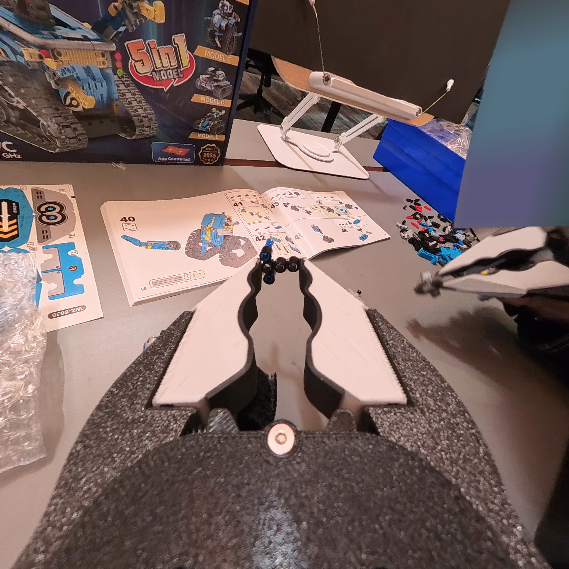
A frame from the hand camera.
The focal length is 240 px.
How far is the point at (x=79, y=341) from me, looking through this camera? about 16.6 centimetres
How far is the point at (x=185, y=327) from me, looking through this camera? about 8.5 centimetres
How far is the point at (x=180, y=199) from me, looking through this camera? about 28.3 centimetres
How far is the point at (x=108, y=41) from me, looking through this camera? about 20.4 centimetres
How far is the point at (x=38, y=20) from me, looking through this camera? about 17.9 centimetres
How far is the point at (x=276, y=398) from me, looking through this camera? about 18.4 centimetres
